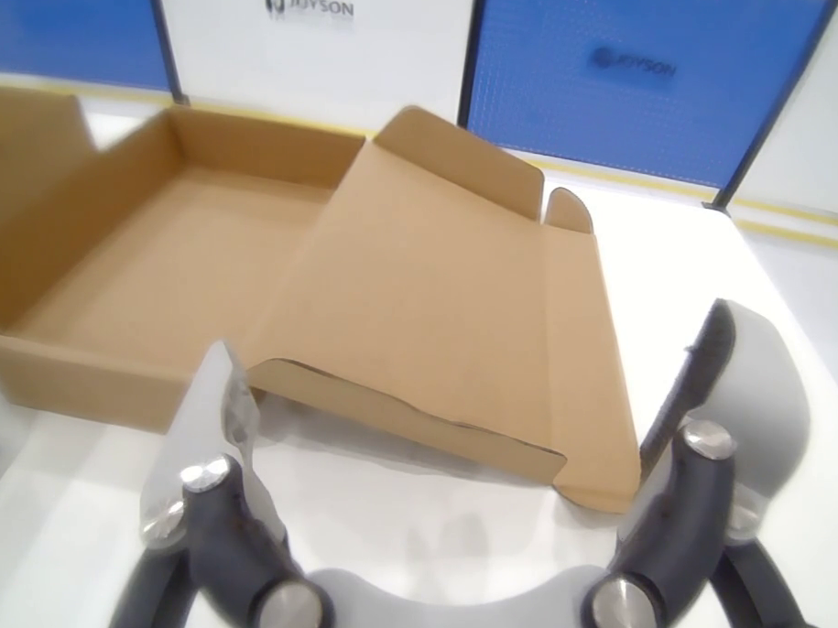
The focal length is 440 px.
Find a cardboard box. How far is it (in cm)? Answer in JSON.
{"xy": [392, 284], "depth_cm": 33.3}
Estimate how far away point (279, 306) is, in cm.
27.7
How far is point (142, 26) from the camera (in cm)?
200.1
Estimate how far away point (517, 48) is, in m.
1.98
